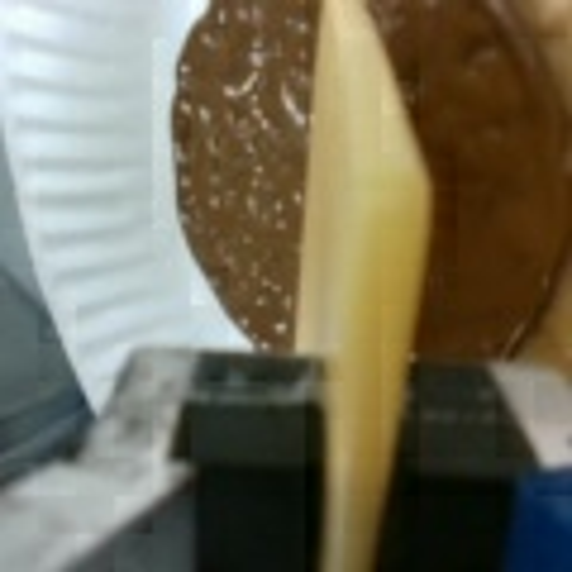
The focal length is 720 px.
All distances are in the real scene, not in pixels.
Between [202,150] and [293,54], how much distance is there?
1.02 inches

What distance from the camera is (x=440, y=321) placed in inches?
4.07

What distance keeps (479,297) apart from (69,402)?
0.495 feet

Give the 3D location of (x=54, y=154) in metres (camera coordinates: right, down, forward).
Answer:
(-0.057, -0.035, 0.164)

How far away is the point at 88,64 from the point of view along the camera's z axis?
15.4 centimetres

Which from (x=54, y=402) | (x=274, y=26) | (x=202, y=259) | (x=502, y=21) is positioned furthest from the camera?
(x=54, y=402)

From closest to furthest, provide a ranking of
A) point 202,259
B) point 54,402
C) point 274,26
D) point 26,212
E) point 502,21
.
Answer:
point 502,21 → point 274,26 → point 202,259 → point 26,212 → point 54,402

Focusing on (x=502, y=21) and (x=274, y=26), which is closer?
(x=502, y=21)

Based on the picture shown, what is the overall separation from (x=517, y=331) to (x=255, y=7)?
0.061 m

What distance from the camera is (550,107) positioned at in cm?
8.7

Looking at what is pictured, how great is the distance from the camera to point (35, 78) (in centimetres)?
15.8

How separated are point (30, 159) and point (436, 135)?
0.354ft

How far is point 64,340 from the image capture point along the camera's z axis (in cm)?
18.0

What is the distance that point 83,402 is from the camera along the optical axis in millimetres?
215

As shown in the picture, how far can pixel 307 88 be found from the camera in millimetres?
109

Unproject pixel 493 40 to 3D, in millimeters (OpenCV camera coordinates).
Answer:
(22, -32, 88)

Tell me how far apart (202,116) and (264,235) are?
0.023 meters

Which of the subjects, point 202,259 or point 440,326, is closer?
point 440,326

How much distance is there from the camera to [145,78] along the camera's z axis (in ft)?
0.505

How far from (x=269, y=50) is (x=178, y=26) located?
45 mm

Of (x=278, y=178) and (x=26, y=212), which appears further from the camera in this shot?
(x=26, y=212)

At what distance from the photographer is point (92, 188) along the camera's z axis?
165 mm

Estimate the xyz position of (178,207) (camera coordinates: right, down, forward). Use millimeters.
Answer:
(-24, -19, 133)
